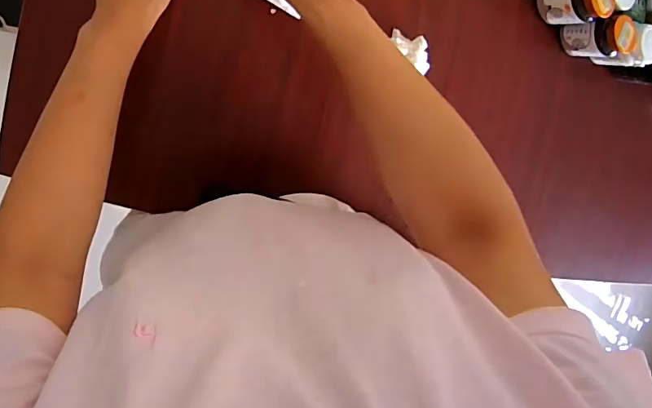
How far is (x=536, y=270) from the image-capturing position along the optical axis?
0.292 metres

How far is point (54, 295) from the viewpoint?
0.941 ft

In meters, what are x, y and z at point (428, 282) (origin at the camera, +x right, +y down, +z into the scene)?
(0.061, 0.046, 0.287)

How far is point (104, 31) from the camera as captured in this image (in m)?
0.312

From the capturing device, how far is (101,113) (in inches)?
12.77

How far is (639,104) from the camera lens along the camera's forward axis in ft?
2.041

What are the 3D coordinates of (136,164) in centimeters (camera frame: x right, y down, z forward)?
(-18.4, -3.6, 46.7)

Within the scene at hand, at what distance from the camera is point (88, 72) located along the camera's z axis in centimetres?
30.9

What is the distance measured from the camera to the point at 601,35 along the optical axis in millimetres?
476

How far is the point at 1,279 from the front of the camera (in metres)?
0.274

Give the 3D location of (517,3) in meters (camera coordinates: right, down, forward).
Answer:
(0.233, -0.211, 0.519)

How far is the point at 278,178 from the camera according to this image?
50.6 cm
